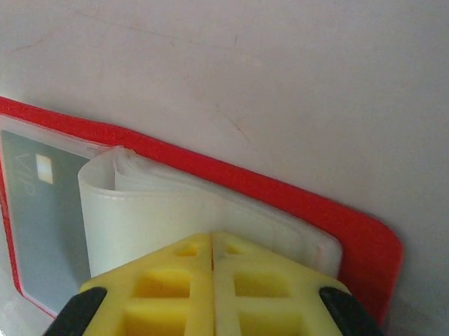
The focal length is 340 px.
**Do we move right or left to line up with the red cover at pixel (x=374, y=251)? Reply in plain English.**
Relative to the gripper, the red cover is on the right.

**Quick one: depth of the red cover? Reply in plain English.**
As far as I can tell, the red cover is 73 millimetres from the camera.

